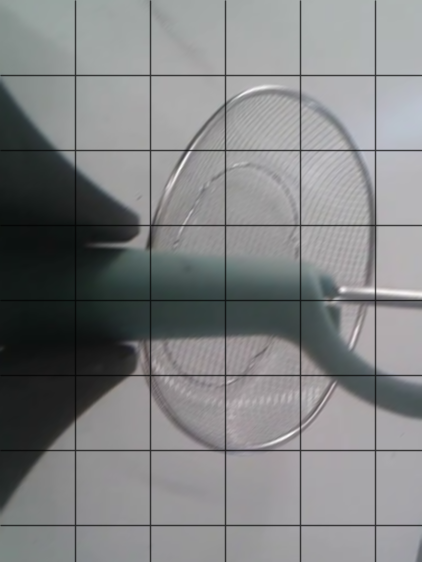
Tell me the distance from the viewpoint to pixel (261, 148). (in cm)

Around 51.7 cm.

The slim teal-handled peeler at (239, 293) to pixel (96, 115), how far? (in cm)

Around 37.5 cm.

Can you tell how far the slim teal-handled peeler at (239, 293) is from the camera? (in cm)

Around 11.6 cm.

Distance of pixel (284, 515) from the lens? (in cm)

Around 51.2 cm.

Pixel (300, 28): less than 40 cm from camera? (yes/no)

No.

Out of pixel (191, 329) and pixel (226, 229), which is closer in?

Pixel (191, 329).

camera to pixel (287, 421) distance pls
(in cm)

Around 45.2 cm.

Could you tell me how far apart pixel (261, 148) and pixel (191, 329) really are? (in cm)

Around 42.7 cm.

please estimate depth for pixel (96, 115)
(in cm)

Around 45.2 cm.

